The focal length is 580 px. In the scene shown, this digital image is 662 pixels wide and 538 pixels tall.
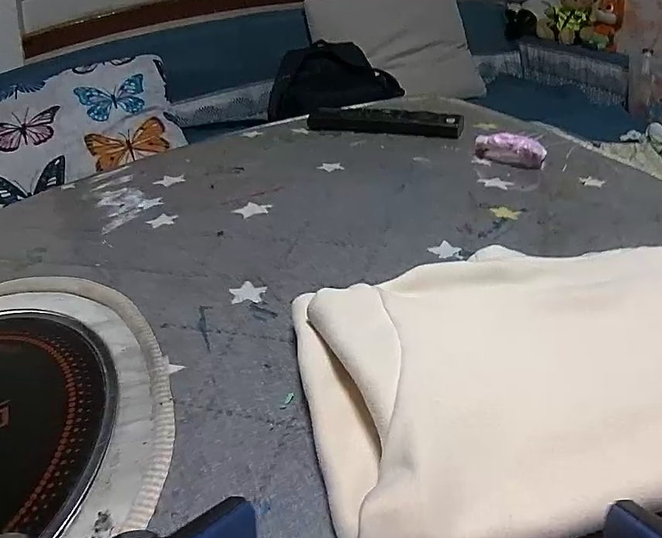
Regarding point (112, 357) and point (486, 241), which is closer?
point (112, 357)

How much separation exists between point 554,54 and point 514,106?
1.309 feet

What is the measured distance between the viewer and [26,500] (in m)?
0.218

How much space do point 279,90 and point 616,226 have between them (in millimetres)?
1534

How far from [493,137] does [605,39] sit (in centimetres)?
188.5

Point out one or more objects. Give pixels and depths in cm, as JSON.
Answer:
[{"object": "long black remote-like bar", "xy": [385, 120], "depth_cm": 59.0}, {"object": "grey star-patterned tabletop", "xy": [289, 206], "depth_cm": 44.1}, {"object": "butterfly-printed cushion", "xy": [66, 129], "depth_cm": 139.0}, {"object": "table", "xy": [227, 389], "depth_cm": 26.4}]

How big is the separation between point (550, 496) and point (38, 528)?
205 mm

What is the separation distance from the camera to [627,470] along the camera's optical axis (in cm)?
17.7

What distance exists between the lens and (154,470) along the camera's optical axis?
0.738ft

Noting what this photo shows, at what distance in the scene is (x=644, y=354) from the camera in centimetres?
22.4

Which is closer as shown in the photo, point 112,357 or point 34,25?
point 112,357

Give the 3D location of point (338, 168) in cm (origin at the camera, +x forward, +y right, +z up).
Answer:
(50.5, 0.5, 8.8)

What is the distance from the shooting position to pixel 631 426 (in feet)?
0.630

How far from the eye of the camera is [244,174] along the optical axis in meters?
0.513

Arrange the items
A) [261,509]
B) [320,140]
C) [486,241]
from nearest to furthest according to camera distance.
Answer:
[261,509]
[486,241]
[320,140]

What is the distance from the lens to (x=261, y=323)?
309 mm

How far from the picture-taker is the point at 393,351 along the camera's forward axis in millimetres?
236

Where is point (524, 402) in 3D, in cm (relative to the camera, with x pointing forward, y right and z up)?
(20.6, 7.3, -5.0)
